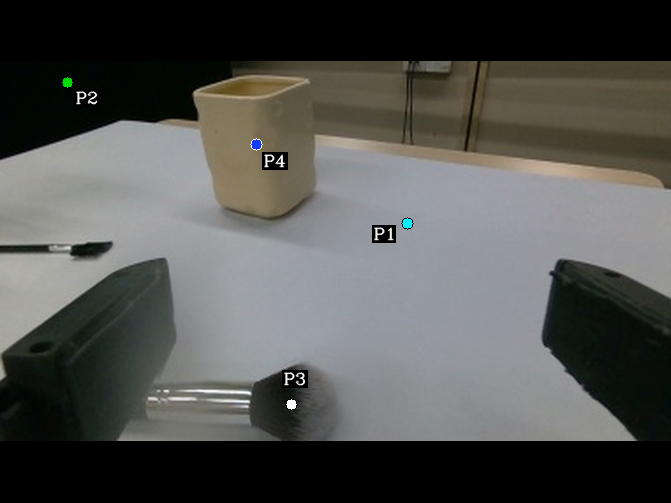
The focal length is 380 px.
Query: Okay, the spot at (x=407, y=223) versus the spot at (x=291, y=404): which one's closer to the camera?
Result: Looking at the spot at (x=407, y=223) and the spot at (x=291, y=404), the camera sits closer to the spot at (x=291, y=404).
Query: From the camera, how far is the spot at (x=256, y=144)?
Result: The camera is separated from the spot at (x=256, y=144) by 30.2 centimetres.
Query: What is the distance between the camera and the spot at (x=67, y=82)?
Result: The spot at (x=67, y=82) has a depth from the camera of 95.3 centimetres.
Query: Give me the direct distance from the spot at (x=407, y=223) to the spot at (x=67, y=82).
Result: Going straight from the spot at (x=407, y=223) to the spot at (x=67, y=82) covers 105.9 centimetres.
